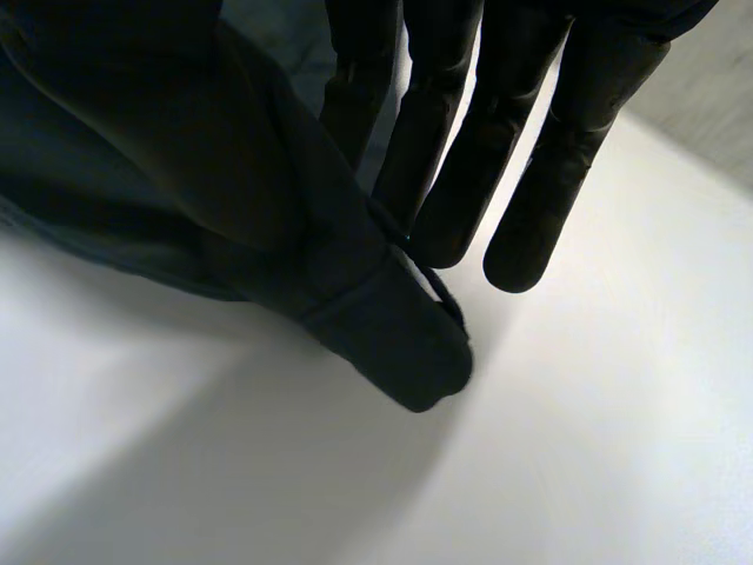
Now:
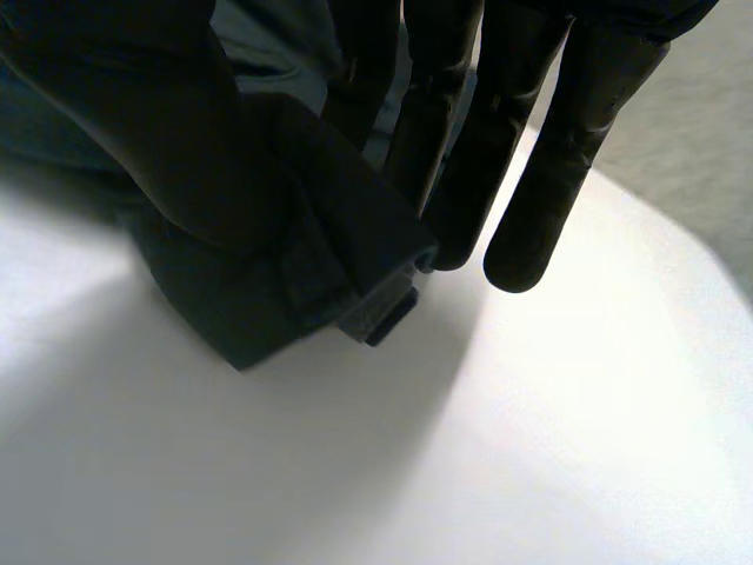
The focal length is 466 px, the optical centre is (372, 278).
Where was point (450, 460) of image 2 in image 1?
[510, 412]
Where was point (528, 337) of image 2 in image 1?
[599, 325]
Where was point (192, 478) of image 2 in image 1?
[316, 387]
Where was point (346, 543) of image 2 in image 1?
[420, 452]
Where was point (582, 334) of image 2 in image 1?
[656, 330]
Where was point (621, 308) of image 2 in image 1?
[704, 312]
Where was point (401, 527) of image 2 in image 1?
[463, 452]
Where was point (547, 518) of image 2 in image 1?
[590, 473]
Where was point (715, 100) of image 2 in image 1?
out of view
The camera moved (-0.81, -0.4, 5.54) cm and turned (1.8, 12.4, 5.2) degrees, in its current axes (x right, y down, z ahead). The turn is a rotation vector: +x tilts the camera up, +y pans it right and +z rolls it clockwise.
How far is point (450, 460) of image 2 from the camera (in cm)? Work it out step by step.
In image 1: (510, 412)
Lens distortion: small
With the camera's turn undone = (510, 412) rotated by (-1.8, -12.4, -5.2) degrees = (418, 414)
Disparity in y = 414 - 460 = -46 px
Pixels from centre = 414 - 278 = 136 px
Depth = (focal length * move down - pixels from centre * move ahead) / disparity = (466 * (-0.4) - 136 * 5.54) / (-46) = (-186.4 - 753.44) / (-46) = -939.84 / (-46) = 20.4 cm
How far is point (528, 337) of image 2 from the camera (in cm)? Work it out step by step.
In image 1: (599, 325)
Lens distortion: small
With the camera's turn undone = (599, 325) rotated by (-1.8, -12.4, -5.2) degrees = (489, 321)
Disparity in x = 489 - 528 = -39 px
Pixels from centre = 489 - 372 = 117 px
Depth = (focal length * move right - pixels from centre * move ahead) / disparity = (466 * (-0.81) - 117 * 5.54) / (-39) = (-377.46 - 648.18) / (-39) = -1025.64 / (-39) = 26.3 cm
